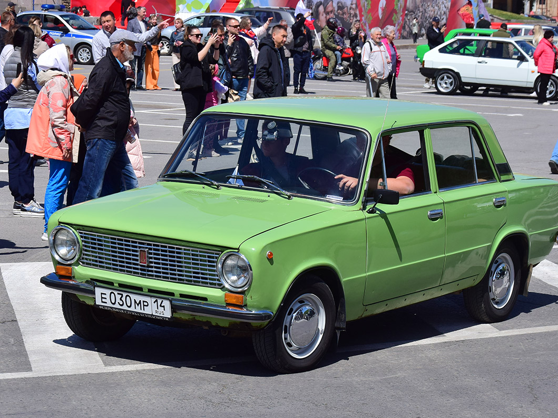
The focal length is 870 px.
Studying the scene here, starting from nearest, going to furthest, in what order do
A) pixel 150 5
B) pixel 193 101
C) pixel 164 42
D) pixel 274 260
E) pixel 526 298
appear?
1. pixel 274 260
2. pixel 526 298
3. pixel 193 101
4. pixel 164 42
5. pixel 150 5

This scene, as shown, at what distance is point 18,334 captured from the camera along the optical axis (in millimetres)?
6234

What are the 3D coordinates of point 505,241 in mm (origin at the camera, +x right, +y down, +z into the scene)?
(1786, 255, 6880)

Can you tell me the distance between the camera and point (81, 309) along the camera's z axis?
5857 mm

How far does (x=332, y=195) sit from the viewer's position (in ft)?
18.9

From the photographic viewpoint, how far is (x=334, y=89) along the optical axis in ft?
89.7

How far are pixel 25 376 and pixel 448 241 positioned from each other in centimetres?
303

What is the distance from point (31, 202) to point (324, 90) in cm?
1731

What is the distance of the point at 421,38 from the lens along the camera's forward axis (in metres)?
61.6

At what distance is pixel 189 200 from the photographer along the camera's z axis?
572 centimetres

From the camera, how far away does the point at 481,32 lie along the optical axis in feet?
96.8

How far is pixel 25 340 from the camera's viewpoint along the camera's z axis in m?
6.08

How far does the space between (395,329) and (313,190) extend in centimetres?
153

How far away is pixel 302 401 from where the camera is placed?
4.98 metres

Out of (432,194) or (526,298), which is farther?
(526,298)

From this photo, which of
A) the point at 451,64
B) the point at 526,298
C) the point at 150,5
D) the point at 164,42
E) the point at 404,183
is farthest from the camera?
the point at 150,5

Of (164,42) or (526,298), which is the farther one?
(164,42)

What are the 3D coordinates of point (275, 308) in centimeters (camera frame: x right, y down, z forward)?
(-2, 58, 506)

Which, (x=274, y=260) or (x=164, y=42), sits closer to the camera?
(x=274, y=260)

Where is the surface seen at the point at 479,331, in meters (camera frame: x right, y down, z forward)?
(1.55, 0.95, 6.75)

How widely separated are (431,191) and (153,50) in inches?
767

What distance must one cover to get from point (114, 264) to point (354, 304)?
1566mm

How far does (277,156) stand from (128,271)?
53.7 inches
